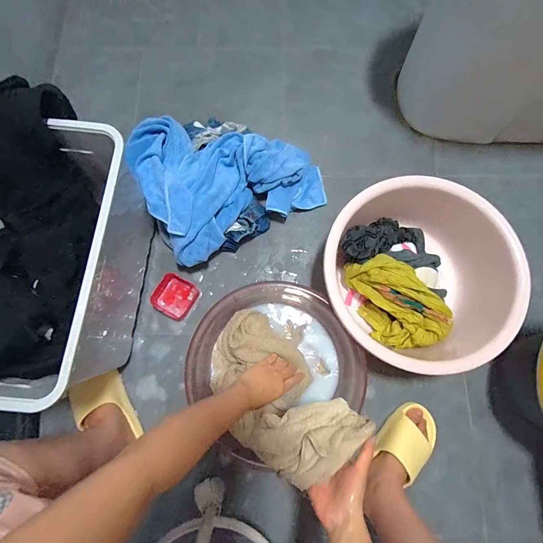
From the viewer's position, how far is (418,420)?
25.69 inches

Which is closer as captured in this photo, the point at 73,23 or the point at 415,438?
the point at 415,438

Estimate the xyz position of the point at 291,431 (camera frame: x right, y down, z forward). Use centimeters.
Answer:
(3.0, 24.2, 46.6)

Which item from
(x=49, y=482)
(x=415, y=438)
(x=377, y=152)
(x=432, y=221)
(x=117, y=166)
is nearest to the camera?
(x=49, y=482)

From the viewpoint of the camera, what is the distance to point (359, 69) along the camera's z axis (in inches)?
34.25

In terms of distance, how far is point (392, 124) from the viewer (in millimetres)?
824

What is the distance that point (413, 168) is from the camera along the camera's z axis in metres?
0.78

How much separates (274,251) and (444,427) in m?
0.54

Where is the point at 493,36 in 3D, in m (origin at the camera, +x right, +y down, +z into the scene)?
(0.457, -0.484, 0.634)

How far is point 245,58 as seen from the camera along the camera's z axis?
880 mm

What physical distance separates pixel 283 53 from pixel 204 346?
33.14 inches

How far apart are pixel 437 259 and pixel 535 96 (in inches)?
17.04

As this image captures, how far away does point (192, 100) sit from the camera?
2.792 feet

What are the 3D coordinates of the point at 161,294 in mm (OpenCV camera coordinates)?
(-256, 54, 717)

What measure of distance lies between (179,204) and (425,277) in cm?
54.9

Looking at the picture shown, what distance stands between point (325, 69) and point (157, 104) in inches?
18.93

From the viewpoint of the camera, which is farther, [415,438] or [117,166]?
[415,438]

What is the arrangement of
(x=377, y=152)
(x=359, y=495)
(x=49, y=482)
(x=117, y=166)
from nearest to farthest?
(x=49, y=482), (x=359, y=495), (x=117, y=166), (x=377, y=152)

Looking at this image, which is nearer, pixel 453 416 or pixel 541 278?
pixel 453 416

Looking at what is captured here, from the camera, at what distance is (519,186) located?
2.536 feet

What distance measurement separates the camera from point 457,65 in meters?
0.69

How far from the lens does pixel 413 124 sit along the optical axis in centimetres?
81.1

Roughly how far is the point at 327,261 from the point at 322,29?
76.7 centimetres
